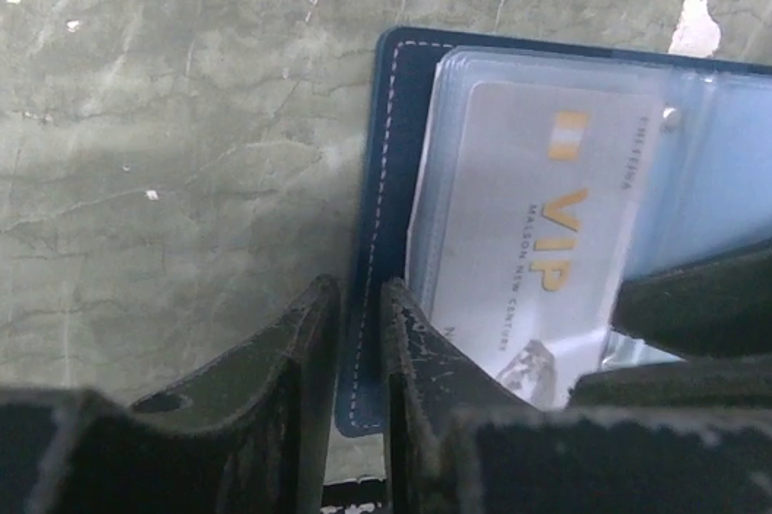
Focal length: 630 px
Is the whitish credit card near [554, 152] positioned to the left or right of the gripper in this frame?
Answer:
Right
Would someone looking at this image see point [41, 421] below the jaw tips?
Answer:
Yes
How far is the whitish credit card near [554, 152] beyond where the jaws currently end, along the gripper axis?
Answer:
2.2 centimetres
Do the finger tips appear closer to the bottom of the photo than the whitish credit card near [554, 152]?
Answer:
Yes
